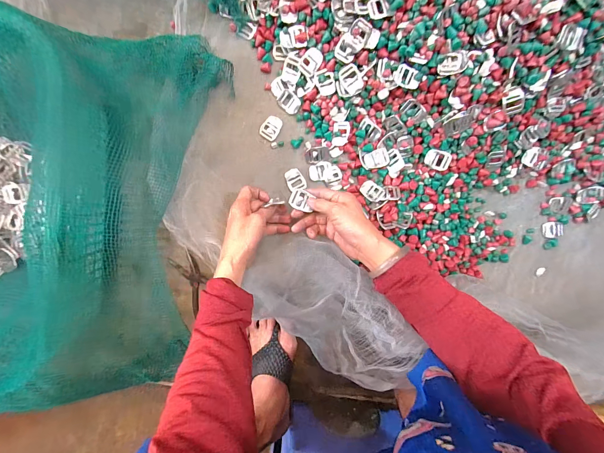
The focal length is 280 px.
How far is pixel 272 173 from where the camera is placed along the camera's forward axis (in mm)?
482

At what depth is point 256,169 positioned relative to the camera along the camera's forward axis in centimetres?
48.0

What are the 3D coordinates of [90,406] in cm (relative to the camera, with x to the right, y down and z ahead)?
(-48.2, 40.9, 64.8)

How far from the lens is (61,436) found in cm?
65.1

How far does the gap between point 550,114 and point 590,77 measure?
0.076 metres

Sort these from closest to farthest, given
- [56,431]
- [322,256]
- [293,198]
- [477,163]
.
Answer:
1. [322,256]
2. [293,198]
3. [477,163]
4. [56,431]

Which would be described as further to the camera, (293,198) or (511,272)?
(511,272)

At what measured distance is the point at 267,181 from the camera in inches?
18.95

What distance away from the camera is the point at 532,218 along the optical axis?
0.502m

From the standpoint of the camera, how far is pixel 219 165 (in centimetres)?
46.4

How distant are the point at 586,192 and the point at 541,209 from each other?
0.240ft

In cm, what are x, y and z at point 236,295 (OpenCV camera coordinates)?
(-7.9, 8.3, 34.3)

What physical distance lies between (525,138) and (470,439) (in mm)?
462

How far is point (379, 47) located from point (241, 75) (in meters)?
0.221

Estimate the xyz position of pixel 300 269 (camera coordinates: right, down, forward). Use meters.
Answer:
(-0.002, 0.059, 0.392)

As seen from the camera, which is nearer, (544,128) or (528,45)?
(528,45)

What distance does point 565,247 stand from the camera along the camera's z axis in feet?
1.655

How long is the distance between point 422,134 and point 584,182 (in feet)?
1.006

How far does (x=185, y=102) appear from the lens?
0.441m

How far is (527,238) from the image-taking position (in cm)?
50.4

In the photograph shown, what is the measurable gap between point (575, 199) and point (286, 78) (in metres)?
0.538

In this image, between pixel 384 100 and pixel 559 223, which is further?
pixel 559 223

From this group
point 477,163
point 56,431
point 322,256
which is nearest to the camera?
point 322,256
